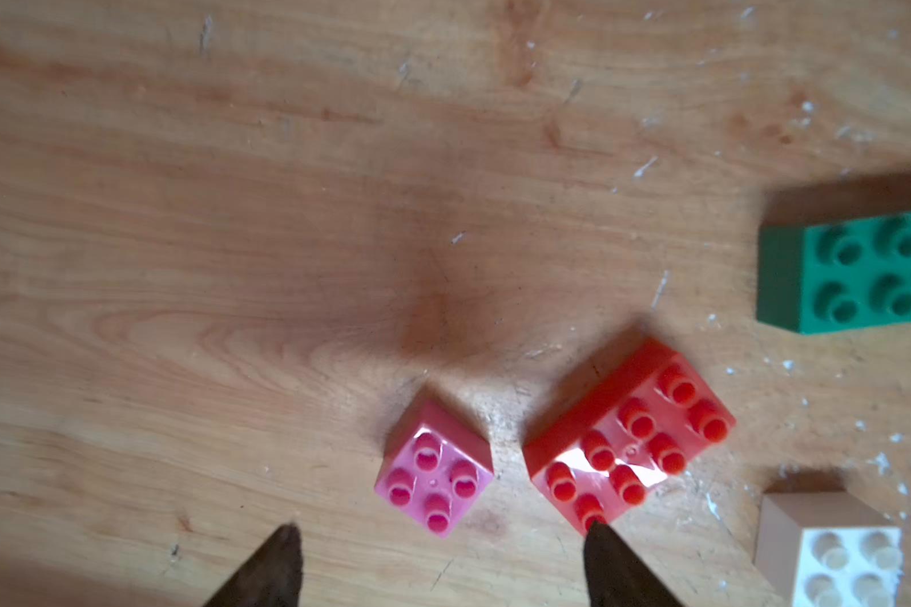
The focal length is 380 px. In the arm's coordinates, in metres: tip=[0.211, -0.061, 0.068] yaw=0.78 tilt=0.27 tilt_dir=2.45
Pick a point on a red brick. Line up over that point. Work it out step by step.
Red brick: at (629, 432)
Going straight down, the gripper lands at: (440, 460)
Gap right in the picture ~ 0.062 m
Gap up in the picture ~ 0.012 m
Picture right, in the arm's axes = (cos(yaw), sin(yaw)) = (cos(0.78), sin(0.78)) = (0.711, 0.703)
Picture up, in the arm's axes = (-sin(yaw), cos(yaw)) = (-0.703, 0.711)
Move = gap right * picture right + gap up * picture up = 0.062 * (0.711, 0.703) + 0.012 * (-0.703, 0.711) = (0.036, 0.052) m
Goal = tip + move = (0.211, -0.061) + (0.036, 0.052) = (0.247, -0.009) m
Length of the move = sqrt(0.036**2 + 0.052**2) = 0.063 m
Lined up to begin with (within 0.02 m)? 0.063 >= 0.02, so no
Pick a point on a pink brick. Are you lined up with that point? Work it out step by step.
Pink brick: at (434, 468)
Going straight down, the gripper lands at: (440, 460)
Gap right in the picture ~ -0.001 m
Gap up in the picture ~ -0.001 m
Picture right, in the arm's axes = (cos(yaw), sin(yaw)) = (cos(0.78), sin(0.78)) = (0.711, 0.703)
Picture up, in the arm's axes = (-sin(yaw), cos(yaw)) = (-0.703, 0.711)
Move = gap right * picture right + gap up * picture up = -0.001 * (0.711, 0.703) + (-0.001) * (-0.703, 0.711) = (0.000, -0.001) m
Goal = tip + move = (0.211, -0.061) + (0.000, -0.001) = (0.211, -0.062) m
Length of the move = sqrt(0.000**2 + (-0.001)**2) = 0.001 m
Lined up (within 0.02 m)? 0.001 < 0.02, so yes
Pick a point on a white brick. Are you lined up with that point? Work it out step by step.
White brick: at (830, 562)
Going straight down, the gripper lands at: (440, 460)
Gap right in the picture ~ 0.134 m
Gap up in the picture ~ -0.033 m
Picture right, in the arm's axes = (cos(yaw), sin(yaw)) = (cos(0.78), sin(0.78)) = (0.711, 0.703)
Picture up, in the arm's axes = (-sin(yaw), cos(yaw)) = (-0.703, 0.711)
Move = gap right * picture right + gap up * picture up = 0.134 * (0.711, 0.703) + (-0.033) * (-0.703, 0.711) = (0.118, 0.071) m
Goal = tip + move = (0.211, -0.061) + (0.118, 0.071) = (0.329, 0.010) m
Length of the move = sqrt(0.118**2 + 0.071**2) = 0.138 m
Lined up (within 0.02 m)? 0.138 >= 0.02, so no
